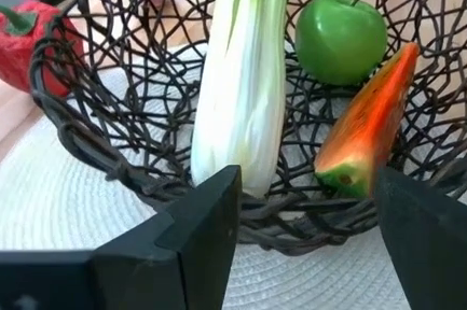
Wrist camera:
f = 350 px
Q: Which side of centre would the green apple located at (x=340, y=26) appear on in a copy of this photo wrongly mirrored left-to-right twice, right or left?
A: right
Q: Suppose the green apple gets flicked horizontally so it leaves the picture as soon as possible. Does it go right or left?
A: right
